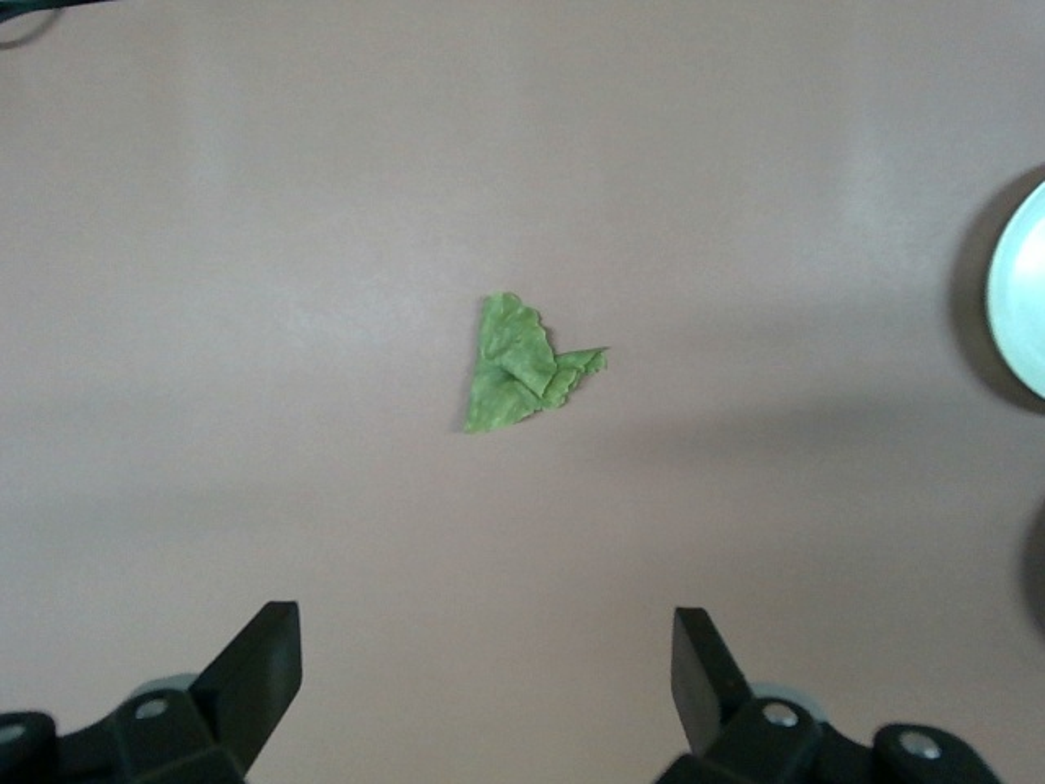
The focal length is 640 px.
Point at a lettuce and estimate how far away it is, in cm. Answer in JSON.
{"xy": [526, 368], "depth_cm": 49.0}
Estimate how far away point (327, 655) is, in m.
0.55
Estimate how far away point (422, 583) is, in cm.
53.4
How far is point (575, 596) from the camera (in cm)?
52.4
